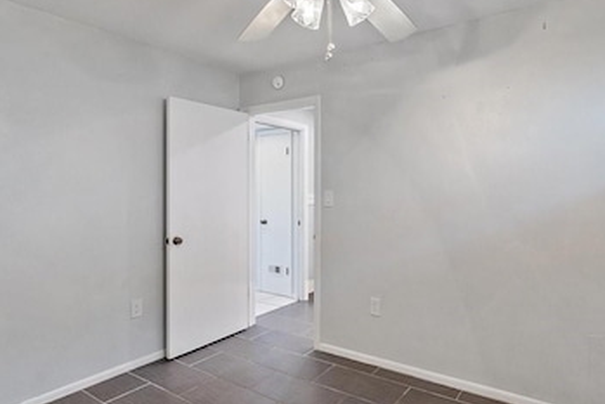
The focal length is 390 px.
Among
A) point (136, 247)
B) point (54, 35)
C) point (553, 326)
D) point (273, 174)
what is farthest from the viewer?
point (273, 174)

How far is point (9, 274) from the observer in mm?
2402

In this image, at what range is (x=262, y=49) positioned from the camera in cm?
292

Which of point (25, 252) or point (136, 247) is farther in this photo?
point (136, 247)

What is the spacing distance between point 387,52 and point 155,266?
2.31 metres

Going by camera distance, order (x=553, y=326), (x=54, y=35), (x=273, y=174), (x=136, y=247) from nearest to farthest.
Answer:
1. (x=553, y=326)
2. (x=54, y=35)
3. (x=136, y=247)
4. (x=273, y=174)

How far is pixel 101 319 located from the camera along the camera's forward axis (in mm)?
2806

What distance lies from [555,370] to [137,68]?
10.8 ft

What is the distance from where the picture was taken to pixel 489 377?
2.34 m

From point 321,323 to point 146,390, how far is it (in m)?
1.25

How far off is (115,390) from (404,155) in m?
2.39

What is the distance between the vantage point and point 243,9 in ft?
7.30

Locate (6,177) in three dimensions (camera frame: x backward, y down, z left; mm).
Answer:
(-2359, -152, 1607)

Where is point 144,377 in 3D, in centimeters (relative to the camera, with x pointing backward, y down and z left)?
(-284, 115, 102)

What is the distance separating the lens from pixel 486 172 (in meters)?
2.28

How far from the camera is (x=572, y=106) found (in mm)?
1964

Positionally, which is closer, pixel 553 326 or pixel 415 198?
pixel 553 326

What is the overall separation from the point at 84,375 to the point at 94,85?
1.86m

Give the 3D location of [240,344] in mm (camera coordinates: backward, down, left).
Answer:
(-3352, 1138, 468)

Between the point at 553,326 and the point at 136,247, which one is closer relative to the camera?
the point at 553,326

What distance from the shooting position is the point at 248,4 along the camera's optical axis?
85.0 inches

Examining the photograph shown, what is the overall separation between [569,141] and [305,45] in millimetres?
1835

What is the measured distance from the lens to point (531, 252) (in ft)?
7.04
